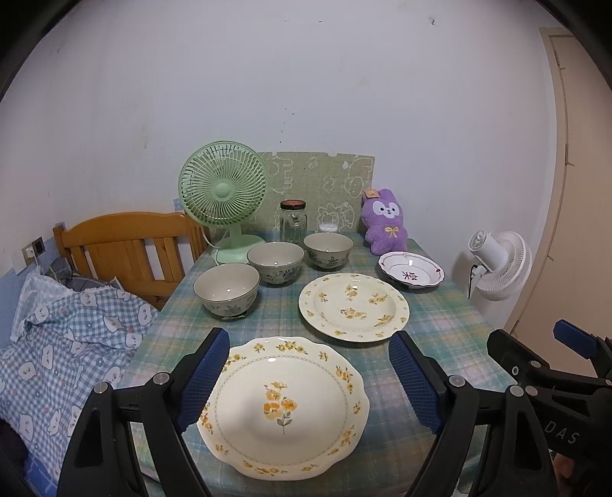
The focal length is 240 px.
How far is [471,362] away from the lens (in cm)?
31.6

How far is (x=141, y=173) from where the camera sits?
646 mm

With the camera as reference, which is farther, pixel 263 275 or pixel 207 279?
pixel 263 275

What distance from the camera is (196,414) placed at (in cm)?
7.1

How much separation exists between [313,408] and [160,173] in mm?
832

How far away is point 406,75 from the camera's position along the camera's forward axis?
0.534 metres

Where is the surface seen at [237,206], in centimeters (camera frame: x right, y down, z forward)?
(-16.4, -14.1, 51.6)

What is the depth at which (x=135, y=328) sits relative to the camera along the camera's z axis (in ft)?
2.218

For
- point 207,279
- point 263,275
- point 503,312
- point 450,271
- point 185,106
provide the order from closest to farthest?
point 207,279 < point 263,275 < point 185,106 < point 450,271 < point 503,312

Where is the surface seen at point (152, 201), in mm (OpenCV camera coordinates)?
(-572, -241, 702)

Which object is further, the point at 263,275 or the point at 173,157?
the point at 173,157

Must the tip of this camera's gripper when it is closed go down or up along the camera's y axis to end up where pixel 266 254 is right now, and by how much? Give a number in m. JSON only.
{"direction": "up", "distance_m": 0.063}

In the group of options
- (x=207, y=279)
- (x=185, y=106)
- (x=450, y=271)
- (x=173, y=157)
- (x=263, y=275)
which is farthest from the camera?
(x=450, y=271)

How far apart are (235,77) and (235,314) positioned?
27.44 inches

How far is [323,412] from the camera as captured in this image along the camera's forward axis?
258 millimetres

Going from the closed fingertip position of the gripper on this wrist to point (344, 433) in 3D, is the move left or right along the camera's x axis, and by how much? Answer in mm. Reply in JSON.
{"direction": "right", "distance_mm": 41}

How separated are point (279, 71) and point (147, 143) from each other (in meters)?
0.508

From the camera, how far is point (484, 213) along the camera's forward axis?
2.565 feet

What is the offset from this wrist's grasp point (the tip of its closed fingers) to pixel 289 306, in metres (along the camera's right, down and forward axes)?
(-0.037, 0.045, 0.334)

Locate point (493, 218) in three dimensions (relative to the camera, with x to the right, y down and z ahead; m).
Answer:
(0.822, -0.217, 0.791)

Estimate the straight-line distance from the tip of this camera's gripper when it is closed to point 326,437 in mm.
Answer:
192

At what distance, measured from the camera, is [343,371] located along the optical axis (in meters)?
0.296

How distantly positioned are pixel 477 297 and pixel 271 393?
1.193 m

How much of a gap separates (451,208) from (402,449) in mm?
846

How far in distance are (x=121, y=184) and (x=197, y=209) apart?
1.694 feet

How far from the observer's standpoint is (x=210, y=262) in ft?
2.029
